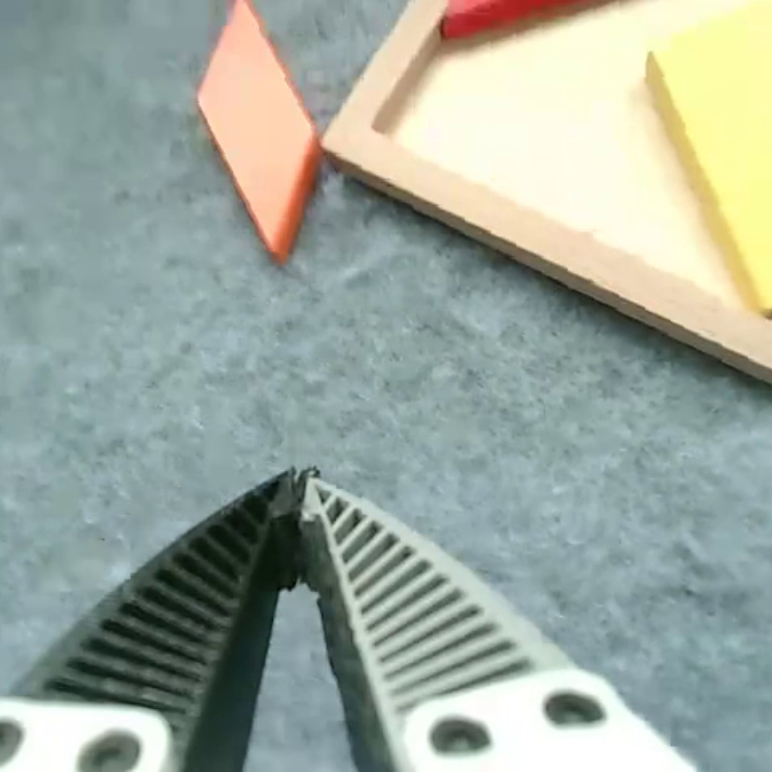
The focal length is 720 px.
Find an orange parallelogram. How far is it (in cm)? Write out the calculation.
Pixel: (261, 124)
Endpoints: (217, 151), (304, 109)
Size in the image = sqrt((304 - 217)**2 + (151 - 109)**2) = 97 px
Actual size ~ 2.5 cm
Depth = focal length * actual size / size in the image = 720 * 2.5 / 97 = 18.6 cm
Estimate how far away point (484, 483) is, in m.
0.166
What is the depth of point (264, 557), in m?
0.110
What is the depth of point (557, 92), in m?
0.179
